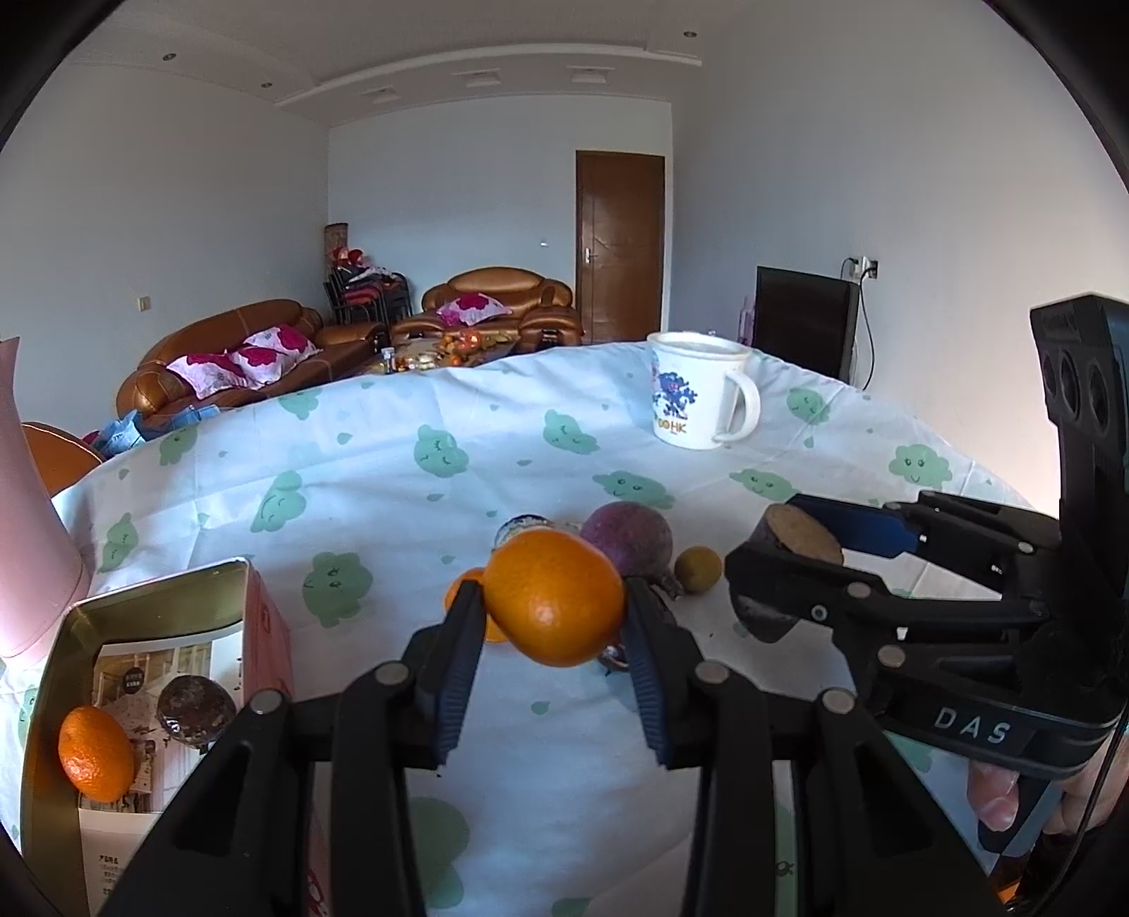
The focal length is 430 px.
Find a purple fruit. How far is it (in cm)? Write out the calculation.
Location: (633, 533)
Opposite edges: (601, 506), (668, 570)
Apparent size = √((668 - 601)² + (570 - 506)²) = 93 px
True size ≈ 4.7 cm
Distance from the camera = focal length × true size / apparent size = 430 × 4.7 / 93 = 21.7 cm
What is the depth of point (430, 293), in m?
3.535
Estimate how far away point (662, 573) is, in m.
0.204
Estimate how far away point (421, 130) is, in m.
3.065
